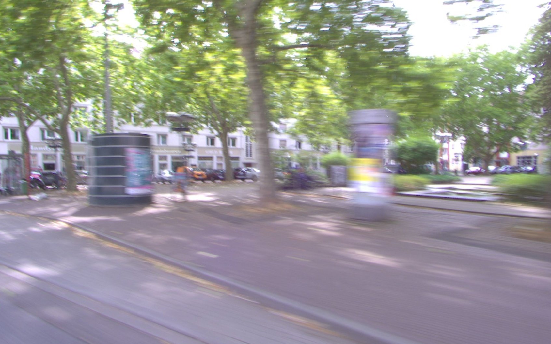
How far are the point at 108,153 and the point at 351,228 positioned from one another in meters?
9.68

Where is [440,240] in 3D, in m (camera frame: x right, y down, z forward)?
(3.36, 1.33, 6.42)

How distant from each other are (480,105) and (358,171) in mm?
41961

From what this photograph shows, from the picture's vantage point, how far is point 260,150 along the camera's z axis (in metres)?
10.6

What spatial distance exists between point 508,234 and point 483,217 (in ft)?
7.66

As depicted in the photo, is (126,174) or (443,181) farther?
(443,181)

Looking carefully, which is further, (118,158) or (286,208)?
(118,158)

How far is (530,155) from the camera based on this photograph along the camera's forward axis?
58.5m

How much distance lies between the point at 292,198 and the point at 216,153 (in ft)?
132

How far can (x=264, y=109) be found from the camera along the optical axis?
1073cm

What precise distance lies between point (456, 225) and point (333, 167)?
43.0 feet

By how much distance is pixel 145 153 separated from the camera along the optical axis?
12.8 m

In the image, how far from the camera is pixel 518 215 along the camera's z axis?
28.4 feet

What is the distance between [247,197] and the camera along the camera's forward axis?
1550cm

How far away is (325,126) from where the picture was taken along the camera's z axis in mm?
18567

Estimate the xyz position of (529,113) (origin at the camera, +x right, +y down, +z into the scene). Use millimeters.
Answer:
(33913, -7472, 42200)

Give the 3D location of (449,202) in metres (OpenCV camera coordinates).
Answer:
(6.39, 1.07, 11.57)

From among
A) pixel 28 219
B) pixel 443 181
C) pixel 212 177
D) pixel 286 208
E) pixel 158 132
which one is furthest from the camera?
pixel 158 132

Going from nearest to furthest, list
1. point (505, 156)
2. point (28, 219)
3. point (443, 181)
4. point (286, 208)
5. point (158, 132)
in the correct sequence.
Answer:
point (286, 208) → point (28, 219) → point (443, 181) → point (158, 132) → point (505, 156)

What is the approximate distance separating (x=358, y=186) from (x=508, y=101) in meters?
46.1

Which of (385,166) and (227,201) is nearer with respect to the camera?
(385,166)

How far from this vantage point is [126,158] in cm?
1235

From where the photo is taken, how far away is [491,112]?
41935 mm
